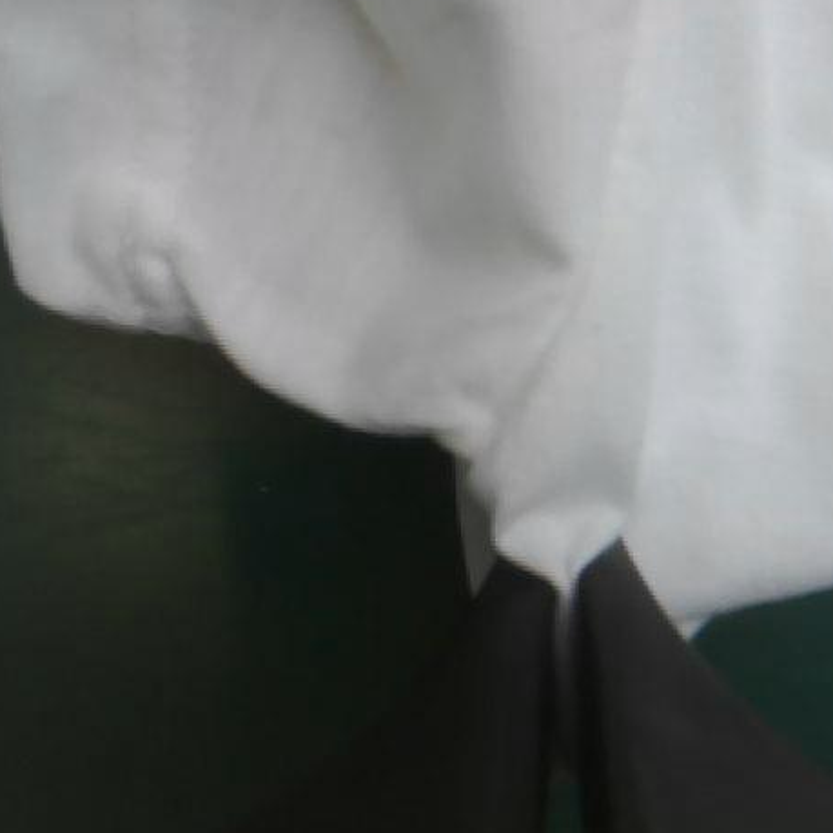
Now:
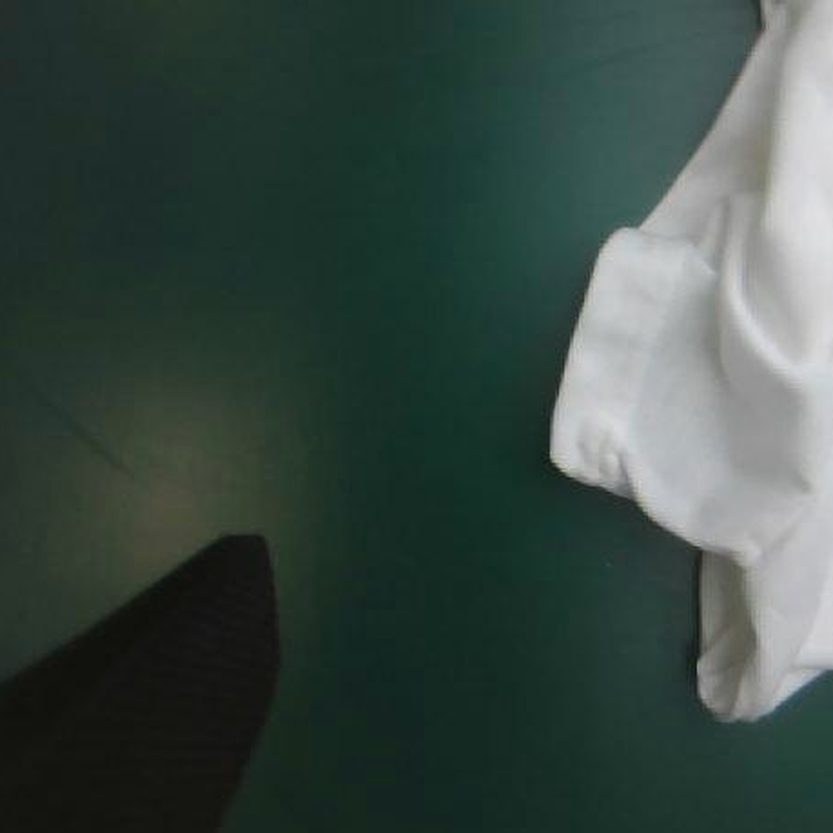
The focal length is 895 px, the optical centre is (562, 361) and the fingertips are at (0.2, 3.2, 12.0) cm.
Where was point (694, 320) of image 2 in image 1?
out of view
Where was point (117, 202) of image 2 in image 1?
out of view
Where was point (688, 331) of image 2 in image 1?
out of view
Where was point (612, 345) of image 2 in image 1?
out of view
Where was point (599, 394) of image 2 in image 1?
[99, 123]
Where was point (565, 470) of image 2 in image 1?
[59, 309]
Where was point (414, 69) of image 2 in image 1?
out of view
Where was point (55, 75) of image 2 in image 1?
out of view
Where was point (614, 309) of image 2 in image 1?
out of view
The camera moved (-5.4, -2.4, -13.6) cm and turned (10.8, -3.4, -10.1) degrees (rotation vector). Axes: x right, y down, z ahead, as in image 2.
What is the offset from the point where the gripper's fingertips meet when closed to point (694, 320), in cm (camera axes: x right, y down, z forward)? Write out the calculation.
Same point in image 1: out of view, so can't triangulate
Estimated depth ≈ 23.9 cm
Right of the camera = (x − centre x) × depth ÷ focal length = (694 − 562) × 23.9 ÷ 895 = 3.5 cm
Down from the camera = (y − centre y) × depth ÷ focal length = (320 − 361) × 23.9 ÷ 895 = -1.1 cm
From the fingertips = (right, down, depth) − fingertips = (3.5, -1.1, 23.9) − (0.2, 3.2, 12.0) = (3.3, -4.3, 11.9) cm
If I closed now, would that point be between the fingertips? no
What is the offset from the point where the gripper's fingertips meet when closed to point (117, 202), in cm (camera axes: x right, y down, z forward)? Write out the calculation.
Same point in image 1: out of view, so can't triangulate
Estimated depth ≈ 26.8 cm
Right of the camera = (x − centre x) × depth ÷ focal length = (117 − 562) × 26.8 ÷ 895 = -13.3 cm
Down from the camera = (y − centre y) × depth ÷ focal length = (202 − 361) × 26.8 ÷ 895 = -4.8 cm
From the fingertips = (right, down, depth) − fingertips = (-13.3, -4.8, 26.8) − (0.2, 3.2, 12.0) = (-13.5, -8.0, 14.8) cm
If I closed now, would that point be between the fingertips? no
